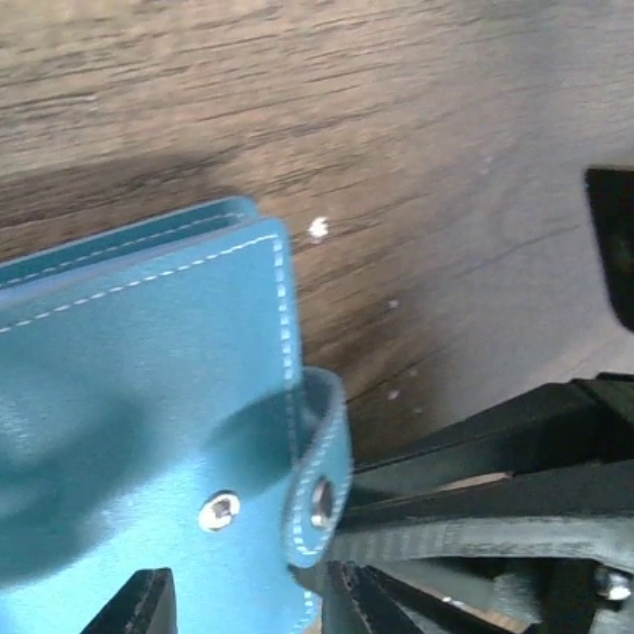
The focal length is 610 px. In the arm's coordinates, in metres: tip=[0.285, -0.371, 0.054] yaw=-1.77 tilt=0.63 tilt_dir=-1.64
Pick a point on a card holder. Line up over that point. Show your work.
Card holder: pixel (96, 409)
Spot straight below the gripper: (172, 530)
Offset right in the image ~ -0.013 m
Offset up in the image ~ 0.028 m
Image right, in the arm's axes = (cos(yaw), sin(yaw)) = (cos(-1.77), sin(-1.77)) = (-0.198, -0.980)
Image up, in the arm's axes = (-sin(yaw), cos(yaw)) = (0.980, -0.198)
Move = offset right * image right + offset up * image up = -0.013 * (-0.198, -0.980) + 0.028 * (0.980, -0.198) = (0.030, 0.007) m
New position = tip + move = (0.285, -0.371) + (0.030, 0.007) = (0.315, -0.364) m
Distance to move = sqrt(0.030**2 + 0.007**2) = 0.031 m
Lined up before moving (within 0.02 m)? 0.031 >= 0.02, so no
